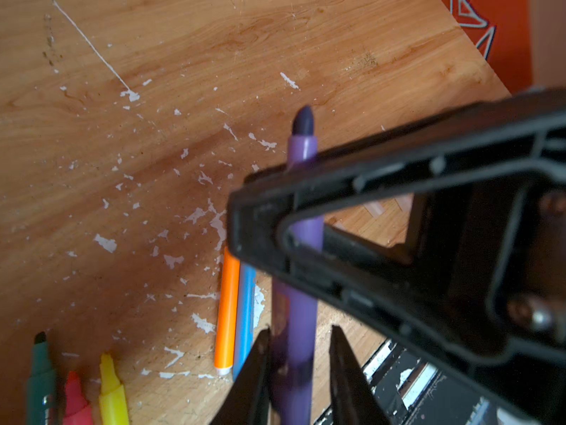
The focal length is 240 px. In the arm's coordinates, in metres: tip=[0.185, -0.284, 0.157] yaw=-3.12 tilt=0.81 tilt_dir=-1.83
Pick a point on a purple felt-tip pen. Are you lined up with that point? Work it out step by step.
Purple felt-tip pen: at (296, 369)
Spot straight below the gripper: (295, 342)
Gap right in the picture ≈ -0.004 m
Gap up in the picture ≈ -0.004 m
Picture right, in the arm's axes = (cos(yaw), sin(yaw)) = (cos(-3.12), sin(-3.12)) = (-1.000, -0.022)
Picture up, in the arm's axes = (-sin(yaw), cos(yaw)) = (0.022, -1.000)
Move = gap right × picture right + gap up × picture up = -0.004 × (-1.000, -0.022) + (-0.004) × (0.022, -1.000) = (0.004, 0.004) m
Target = tip + move = (0.185, -0.284) + (0.004, 0.004) = (0.189, -0.280) m
Distance to move = √(0.004² + 0.004²) = 0.006 m
Lined up (within 0.02 m)? 0.006 < 0.02, so yes
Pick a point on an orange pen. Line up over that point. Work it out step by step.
Orange pen: at (224, 360)
Spot straight below the gripper: (295, 342)
Gap right in the picture ≈ -0.024 m
Gap up in the picture ≈ -0.035 m
Picture right, in the arm's axes = (cos(yaw), sin(yaw)) = (cos(-3.12), sin(-3.12)) = (-1.000, -0.022)
Picture up, in the arm's axes = (-sin(yaw), cos(yaw)) = (0.022, -1.000)
Move = gap right × picture right + gap up × picture up = -0.024 × (-1.000, -0.022) + (-0.035) × (0.022, -1.000) = (0.023, 0.036) m
Target = tip + move = (0.185, -0.284) + (0.023, 0.036) = (0.208, -0.248) m
Distance to move = √(0.023² + 0.036²) = 0.043 m
Lined up before the move (within 0.02 m)? 0.043 ≥ 0.02, so no
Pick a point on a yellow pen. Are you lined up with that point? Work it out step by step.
Yellow pen: at (113, 396)
Spot straight below the gripper: (295, 342)
Gap right in the picture ≈ -0.101 m
Gap up in the picture ≈ -0.052 m
Picture right, in the arm's axes = (cos(yaw), sin(yaw)) = (cos(-3.12), sin(-3.12)) = (-1.000, -0.022)
Picture up, in the arm's axes = (-sin(yaw), cos(yaw)) = (0.022, -1.000)
Move = gap right × picture right + gap up × picture up = -0.101 × (-1.000, -0.022) + (-0.052) × (0.022, -1.000) = (0.100, 0.054) m
Target = tip + move = (0.185, -0.284) + (0.100, 0.054) = (0.285, -0.230) m
Distance to move = √(0.100² + 0.054²) = 0.114 m
Lined up (within 0.02 m)? 0.114 ≥ 0.02, so no
